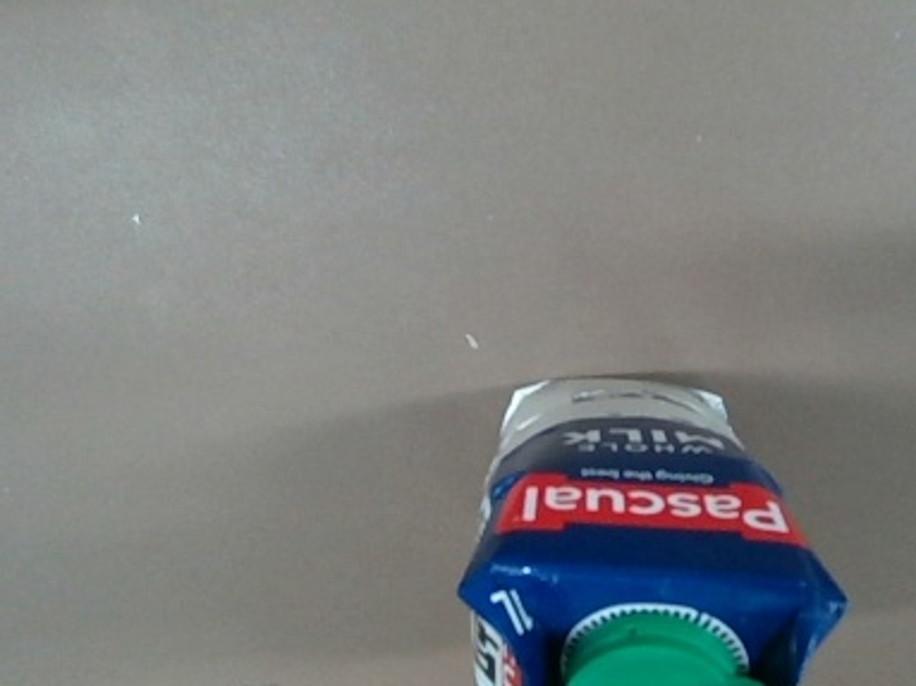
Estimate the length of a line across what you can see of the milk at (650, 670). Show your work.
True span ~ 5.8 cm
Endpoints: (474, 670), (800, 670)
Apparent span = 800 - 474 = 326 px
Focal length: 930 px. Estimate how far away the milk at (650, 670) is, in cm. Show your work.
Distance from the camera = focal length * true span / apparent span = 930 * 5.8 / 326 = 16.5 cm
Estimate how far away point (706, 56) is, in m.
0.313
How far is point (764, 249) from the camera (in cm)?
32.8
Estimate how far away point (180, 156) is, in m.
0.317
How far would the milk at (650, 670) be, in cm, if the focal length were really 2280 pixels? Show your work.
Distance from the camera = focal length * true span / apparent span = 2280 * 5.8 / 326 = 40.6 cm
